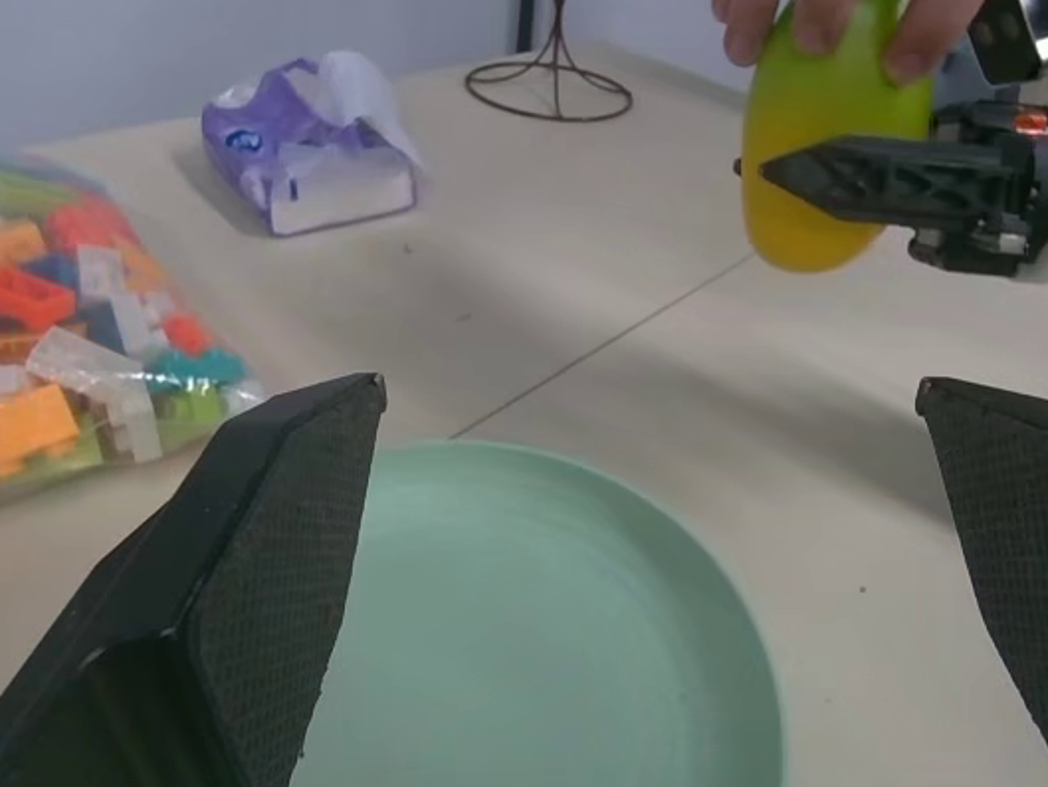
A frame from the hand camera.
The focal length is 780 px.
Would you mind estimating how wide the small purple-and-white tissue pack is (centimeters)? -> About 10.4 cm
